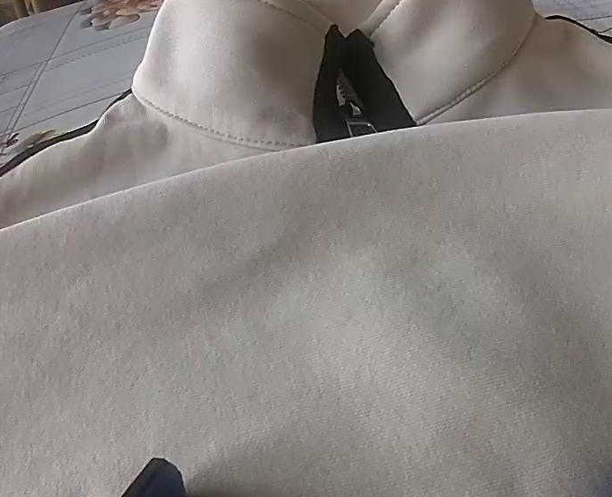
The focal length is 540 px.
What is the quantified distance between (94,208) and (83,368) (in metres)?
0.054

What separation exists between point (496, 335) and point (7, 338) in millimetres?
144

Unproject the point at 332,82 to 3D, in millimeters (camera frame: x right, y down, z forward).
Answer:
(9, -67, 210)

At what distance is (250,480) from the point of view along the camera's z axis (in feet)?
0.373

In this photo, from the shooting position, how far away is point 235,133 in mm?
200

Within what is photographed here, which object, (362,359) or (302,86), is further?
(302,86)

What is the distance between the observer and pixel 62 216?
0.169 metres

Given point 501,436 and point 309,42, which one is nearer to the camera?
point 501,436

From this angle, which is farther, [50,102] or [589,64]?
[50,102]

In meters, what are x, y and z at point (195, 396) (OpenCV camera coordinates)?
(-0.029, 0.036, 0.131)

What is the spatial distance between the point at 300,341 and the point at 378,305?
0.90 inches

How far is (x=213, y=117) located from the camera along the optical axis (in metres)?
0.201

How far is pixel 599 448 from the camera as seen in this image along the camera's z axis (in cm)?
10.4

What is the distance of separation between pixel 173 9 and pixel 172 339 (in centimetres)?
13.8

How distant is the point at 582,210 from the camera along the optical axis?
0.149 meters

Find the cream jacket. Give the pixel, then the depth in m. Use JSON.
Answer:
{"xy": [399, 326], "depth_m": 0.137}

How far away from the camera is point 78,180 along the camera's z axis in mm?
211

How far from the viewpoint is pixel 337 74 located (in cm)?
21.2
